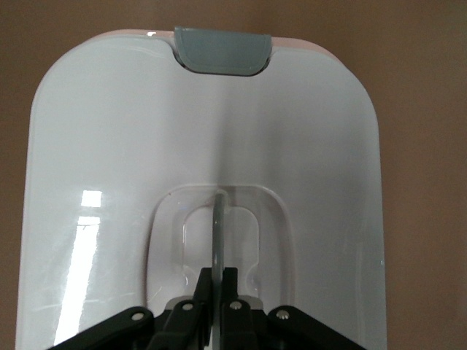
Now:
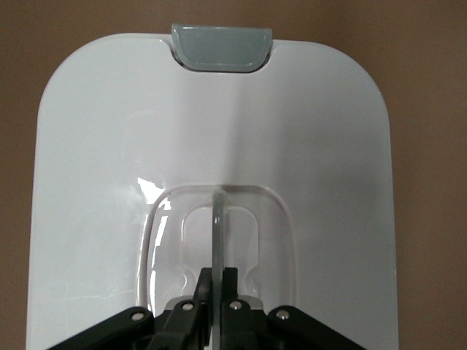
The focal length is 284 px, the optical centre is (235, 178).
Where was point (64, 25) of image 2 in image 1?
[58, 24]
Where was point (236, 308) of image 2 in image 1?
on the gripper
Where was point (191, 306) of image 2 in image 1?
on the gripper
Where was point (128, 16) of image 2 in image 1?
[121, 14]
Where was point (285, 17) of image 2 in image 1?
[272, 12]
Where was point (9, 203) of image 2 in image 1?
[11, 198]
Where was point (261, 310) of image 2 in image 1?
on the gripper
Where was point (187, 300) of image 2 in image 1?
on the gripper
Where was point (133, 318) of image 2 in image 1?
on the gripper
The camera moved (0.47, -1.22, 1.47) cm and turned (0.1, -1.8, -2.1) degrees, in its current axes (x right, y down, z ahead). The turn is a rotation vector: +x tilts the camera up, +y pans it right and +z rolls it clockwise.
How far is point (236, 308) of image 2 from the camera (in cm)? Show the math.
Match in image 1: it moves with the camera, so can't triangulate
Depth ≈ 11.6 cm
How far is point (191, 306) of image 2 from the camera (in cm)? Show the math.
Match in image 1: it moves with the camera, so can't triangulate
Depth ≈ 11.7 cm
